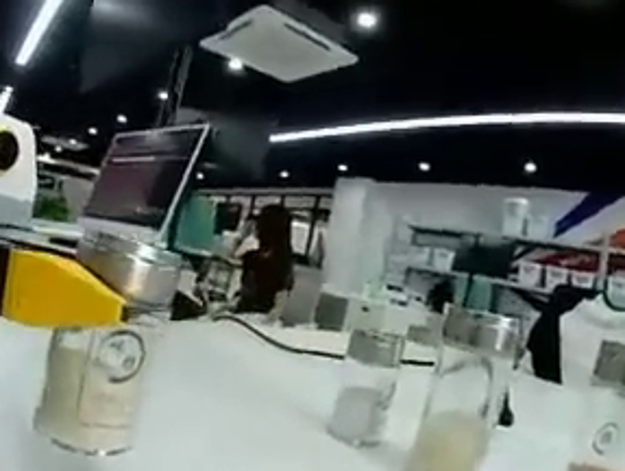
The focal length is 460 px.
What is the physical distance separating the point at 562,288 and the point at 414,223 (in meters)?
4.83

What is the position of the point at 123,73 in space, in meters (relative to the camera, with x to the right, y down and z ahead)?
(-0.393, -0.361, 0.892)

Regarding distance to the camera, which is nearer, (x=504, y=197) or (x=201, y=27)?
(x=201, y=27)

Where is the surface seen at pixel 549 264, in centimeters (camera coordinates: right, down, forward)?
(274.3, 26.6, 478.0)

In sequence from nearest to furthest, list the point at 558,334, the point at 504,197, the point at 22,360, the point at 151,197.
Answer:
1. the point at 22,360
2. the point at 151,197
3. the point at 558,334
4. the point at 504,197

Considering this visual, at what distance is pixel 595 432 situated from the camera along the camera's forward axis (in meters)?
0.21

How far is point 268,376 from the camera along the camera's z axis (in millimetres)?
507

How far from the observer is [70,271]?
0.457 feet

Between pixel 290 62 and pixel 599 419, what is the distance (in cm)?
364.9

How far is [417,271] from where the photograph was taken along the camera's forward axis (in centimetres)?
577.7

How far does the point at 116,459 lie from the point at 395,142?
18.733 ft

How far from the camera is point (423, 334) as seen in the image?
394.4 centimetres

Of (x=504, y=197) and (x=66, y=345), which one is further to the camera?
(x=504, y=197)

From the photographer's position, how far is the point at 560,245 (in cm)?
475.2

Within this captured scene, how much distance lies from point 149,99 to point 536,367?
5257mm

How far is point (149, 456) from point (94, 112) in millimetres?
6019

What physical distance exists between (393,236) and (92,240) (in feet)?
19.77

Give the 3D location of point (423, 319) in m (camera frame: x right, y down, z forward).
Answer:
(0.996, 0.716, 3.954)

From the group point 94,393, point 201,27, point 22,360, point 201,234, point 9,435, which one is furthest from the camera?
point 201,234

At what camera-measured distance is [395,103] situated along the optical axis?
15.472 feet

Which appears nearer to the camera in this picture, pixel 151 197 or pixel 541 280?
pixel 151 197

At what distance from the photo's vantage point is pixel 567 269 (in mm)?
4597

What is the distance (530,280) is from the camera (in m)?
4.88
